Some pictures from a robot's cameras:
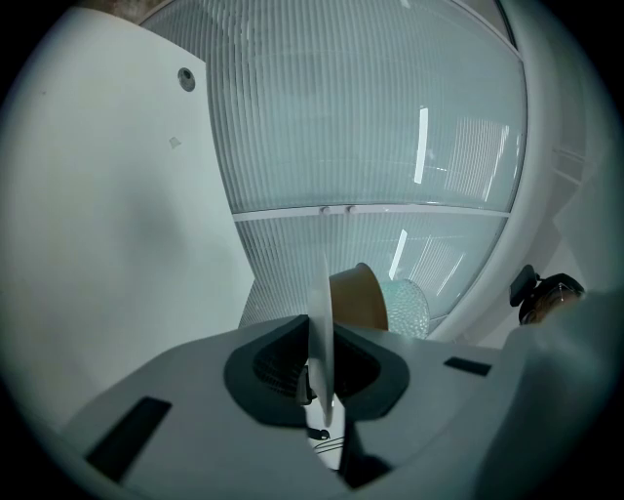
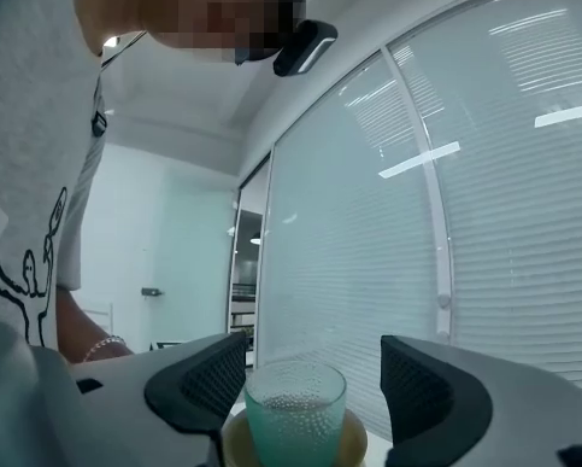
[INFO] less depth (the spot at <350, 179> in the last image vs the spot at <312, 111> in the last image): The spot at <350, 179> in the last image.
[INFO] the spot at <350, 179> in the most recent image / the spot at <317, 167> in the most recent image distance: 27.1 centimeters.
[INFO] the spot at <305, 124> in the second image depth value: 116.3 centimeters.
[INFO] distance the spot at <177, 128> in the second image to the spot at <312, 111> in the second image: 191.3 centimeters.
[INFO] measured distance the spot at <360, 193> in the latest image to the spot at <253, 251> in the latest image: 200.3 centimeters.
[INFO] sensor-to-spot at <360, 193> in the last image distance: 67.7 centimeters.
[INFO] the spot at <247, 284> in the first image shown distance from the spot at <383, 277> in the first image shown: 69.5 centimeters.
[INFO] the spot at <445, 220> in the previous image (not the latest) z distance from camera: 58.4 centimeters.
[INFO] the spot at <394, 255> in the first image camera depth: 68.9 centimeters.
